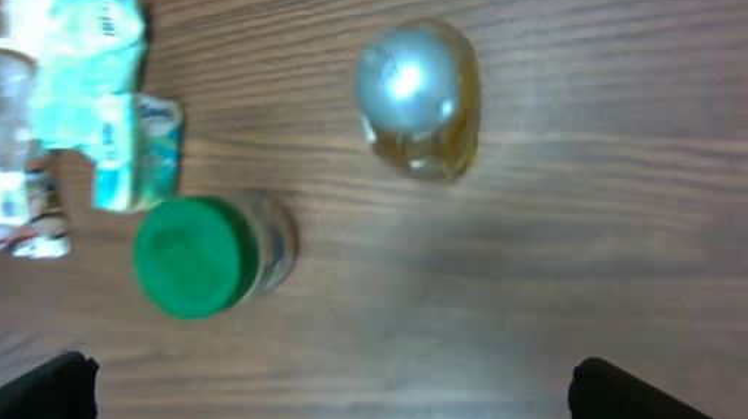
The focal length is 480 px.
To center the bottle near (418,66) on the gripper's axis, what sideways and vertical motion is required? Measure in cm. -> right: 2 cm and up: 5 cm
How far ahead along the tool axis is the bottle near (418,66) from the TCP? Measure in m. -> around 0.07 m
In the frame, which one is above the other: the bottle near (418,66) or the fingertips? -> the bottle near (418,66)
